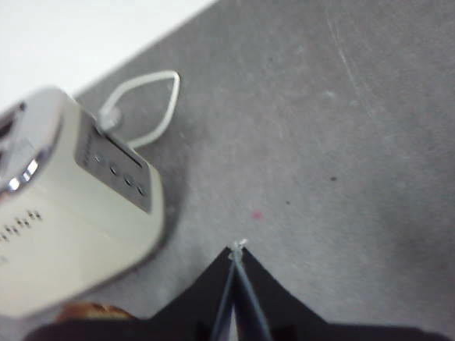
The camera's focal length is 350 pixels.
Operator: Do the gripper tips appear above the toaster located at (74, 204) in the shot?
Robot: no
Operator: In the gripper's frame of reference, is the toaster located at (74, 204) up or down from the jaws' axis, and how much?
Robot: down by 0.058 meters
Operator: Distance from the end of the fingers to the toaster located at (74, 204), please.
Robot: 0.237 meters
